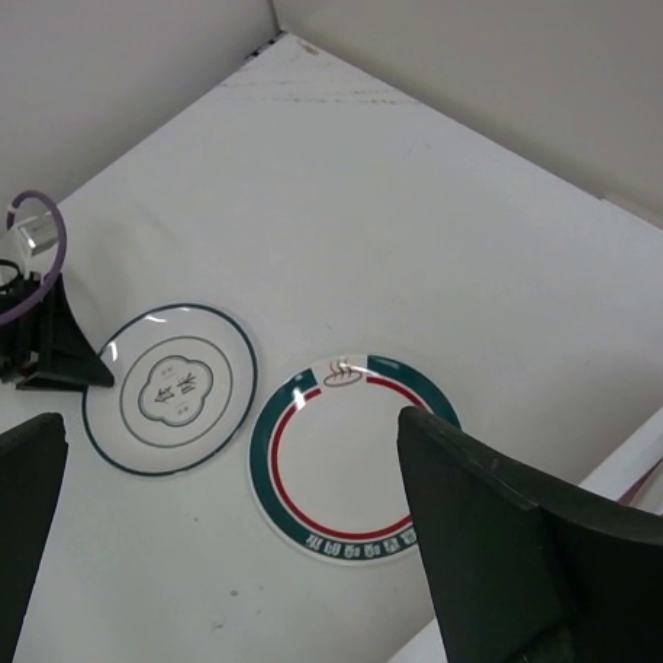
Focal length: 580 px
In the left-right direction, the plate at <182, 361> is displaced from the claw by 6.2 centimetres left.
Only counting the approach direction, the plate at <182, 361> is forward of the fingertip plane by 27.9 centimetres.
